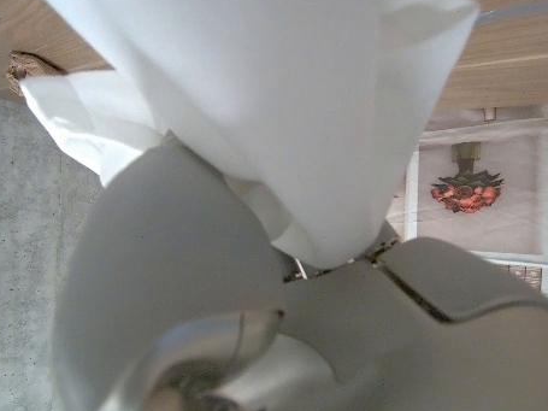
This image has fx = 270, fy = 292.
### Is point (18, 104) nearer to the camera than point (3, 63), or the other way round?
point (3, 63)

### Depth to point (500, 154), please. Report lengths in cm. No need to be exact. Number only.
48

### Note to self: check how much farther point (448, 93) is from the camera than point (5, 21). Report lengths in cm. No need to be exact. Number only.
12

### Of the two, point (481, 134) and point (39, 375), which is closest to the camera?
point (481, 134)

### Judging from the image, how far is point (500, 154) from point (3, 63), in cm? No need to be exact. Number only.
86

